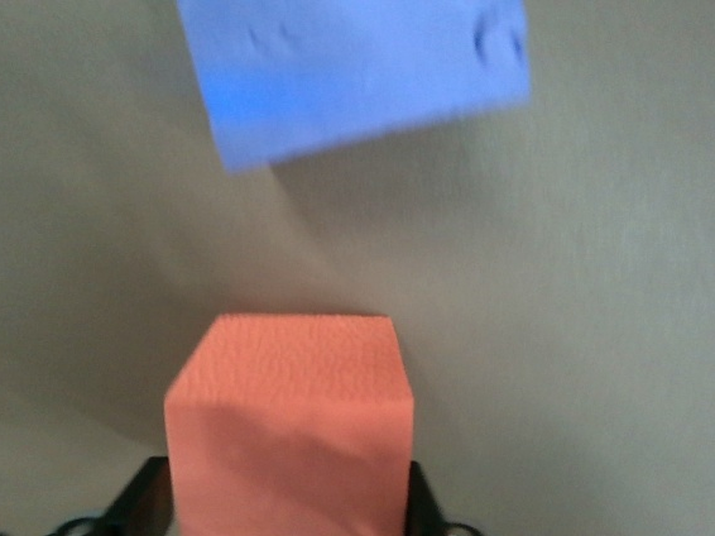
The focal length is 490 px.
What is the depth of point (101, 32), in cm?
13.8
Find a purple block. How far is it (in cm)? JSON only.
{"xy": [361, 71], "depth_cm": 8.6}
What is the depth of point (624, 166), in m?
0.143
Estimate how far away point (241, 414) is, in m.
0.113
